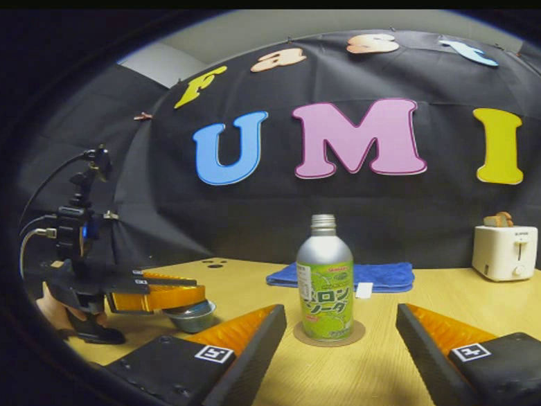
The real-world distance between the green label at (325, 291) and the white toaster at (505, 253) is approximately 41.3 cm.
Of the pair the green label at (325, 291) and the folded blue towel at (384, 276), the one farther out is the folded blue towel.
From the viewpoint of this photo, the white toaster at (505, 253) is 24.0 cm away.
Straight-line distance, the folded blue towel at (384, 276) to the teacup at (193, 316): 40.1 cm.
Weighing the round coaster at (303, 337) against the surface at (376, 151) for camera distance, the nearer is the round coaster at (303, 337).
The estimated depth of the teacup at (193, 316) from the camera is 24.6 cm.
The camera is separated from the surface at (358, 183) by 55.6 cm.
